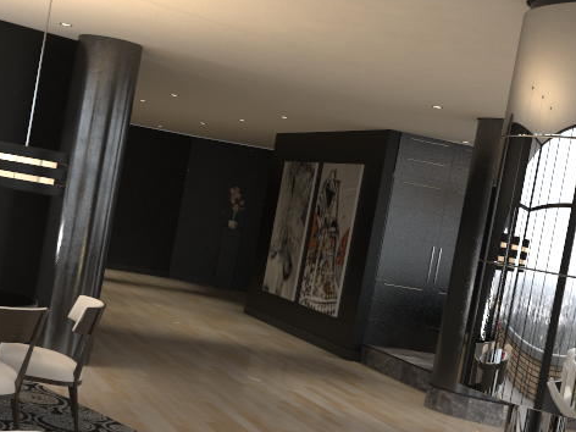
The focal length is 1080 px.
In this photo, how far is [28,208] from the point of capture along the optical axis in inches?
360

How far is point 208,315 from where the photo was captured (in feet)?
48.8

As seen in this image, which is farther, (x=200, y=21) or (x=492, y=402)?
(x=492, y=402)

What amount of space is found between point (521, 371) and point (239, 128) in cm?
1200

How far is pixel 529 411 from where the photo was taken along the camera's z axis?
4977 mm

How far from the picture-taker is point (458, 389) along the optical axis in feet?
32.8

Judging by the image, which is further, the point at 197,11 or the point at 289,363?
the point at 289,363

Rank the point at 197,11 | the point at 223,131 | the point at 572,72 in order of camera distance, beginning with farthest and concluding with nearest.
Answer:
the point at 223,131
the point at 197,11
the point at 572,72

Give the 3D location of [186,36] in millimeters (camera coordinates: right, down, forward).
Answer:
(-765, -1348, 8072)

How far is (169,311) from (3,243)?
556 centimetres

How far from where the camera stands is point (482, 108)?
950cm

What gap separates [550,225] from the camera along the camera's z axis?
483cm

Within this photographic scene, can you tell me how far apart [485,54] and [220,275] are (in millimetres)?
13643

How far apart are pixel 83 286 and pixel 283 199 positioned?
6.79 m

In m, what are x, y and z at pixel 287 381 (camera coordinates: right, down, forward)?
(-0.01, 1.57, 10.22)

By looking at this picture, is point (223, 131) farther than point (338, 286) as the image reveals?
Yes

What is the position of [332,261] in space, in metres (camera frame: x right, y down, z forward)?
(0.54, 0.57, 13.48)

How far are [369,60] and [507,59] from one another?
121 centimetres

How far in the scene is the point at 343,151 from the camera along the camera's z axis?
13803mm

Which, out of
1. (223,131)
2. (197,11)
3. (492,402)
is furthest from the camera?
(223,131)

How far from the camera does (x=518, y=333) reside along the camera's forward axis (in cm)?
487

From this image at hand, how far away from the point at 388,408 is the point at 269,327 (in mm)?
5113

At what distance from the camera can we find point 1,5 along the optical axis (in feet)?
26.2
